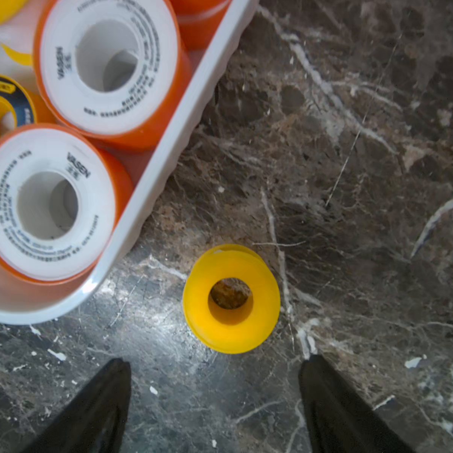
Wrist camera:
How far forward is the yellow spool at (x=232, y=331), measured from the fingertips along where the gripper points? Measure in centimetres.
4.6 cm in the pointing direction.
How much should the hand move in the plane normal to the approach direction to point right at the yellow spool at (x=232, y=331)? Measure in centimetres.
Go 0.9 cm to the right and 3.2 cm down.
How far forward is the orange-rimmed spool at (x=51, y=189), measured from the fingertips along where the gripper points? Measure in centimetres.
5.9 cm in the pointing direction.
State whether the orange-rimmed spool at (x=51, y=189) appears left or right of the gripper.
I'm going with left.
